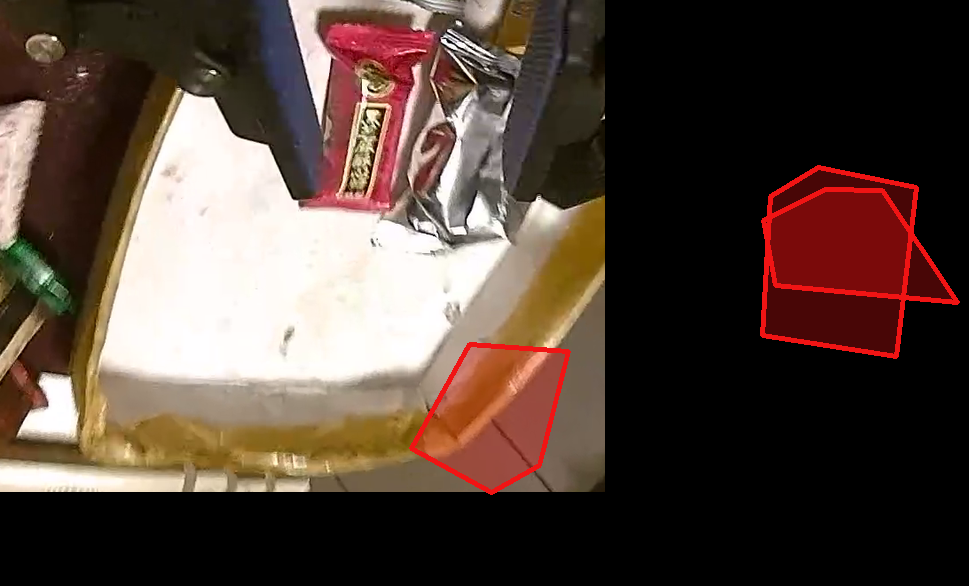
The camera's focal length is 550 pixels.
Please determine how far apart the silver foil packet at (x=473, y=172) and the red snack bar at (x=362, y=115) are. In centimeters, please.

~5.3 centimeters.

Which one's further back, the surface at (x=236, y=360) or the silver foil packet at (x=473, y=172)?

The surface at (x=236, y=360).

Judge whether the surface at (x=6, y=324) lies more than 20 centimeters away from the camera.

No.

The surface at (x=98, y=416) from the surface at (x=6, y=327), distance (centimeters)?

~5.1 centimeters.

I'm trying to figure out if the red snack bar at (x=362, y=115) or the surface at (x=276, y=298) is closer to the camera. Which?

The red snack bar at (x=362, y=115).

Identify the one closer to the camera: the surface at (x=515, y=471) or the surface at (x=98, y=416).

The surface at (x=98, y=416).

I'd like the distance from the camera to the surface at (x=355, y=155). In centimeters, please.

~18.4 centimeters.

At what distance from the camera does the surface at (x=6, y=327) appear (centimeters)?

~14.6 centimeters.

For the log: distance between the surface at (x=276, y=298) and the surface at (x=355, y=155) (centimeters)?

~7.2 centimeters.

